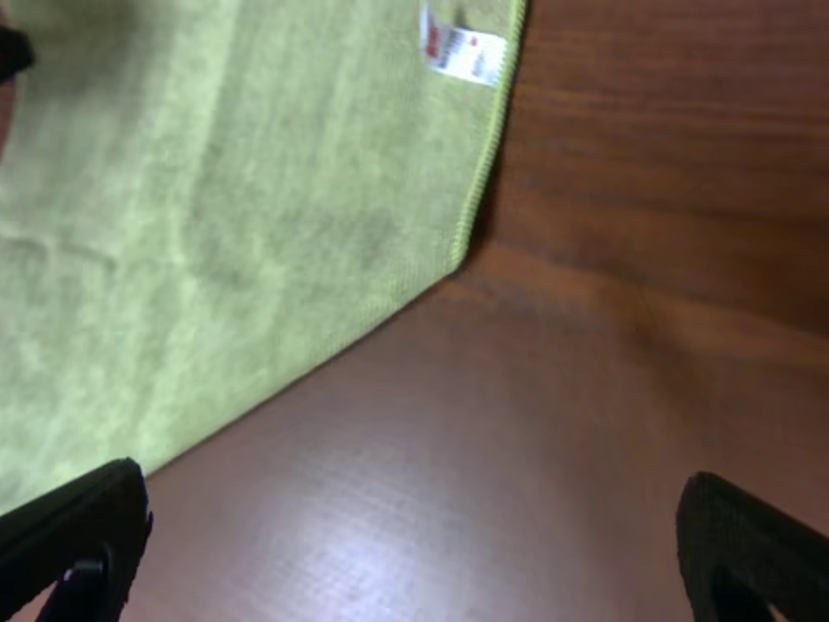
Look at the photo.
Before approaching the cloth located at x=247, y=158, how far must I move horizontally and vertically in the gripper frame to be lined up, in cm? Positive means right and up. -8, +3
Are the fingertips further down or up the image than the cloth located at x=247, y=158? Down.
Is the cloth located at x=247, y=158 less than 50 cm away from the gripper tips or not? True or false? True.
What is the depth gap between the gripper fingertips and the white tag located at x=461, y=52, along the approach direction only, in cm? 18
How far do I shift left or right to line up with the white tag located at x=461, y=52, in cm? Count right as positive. +2
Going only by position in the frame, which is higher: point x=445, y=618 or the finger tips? The finger tips.
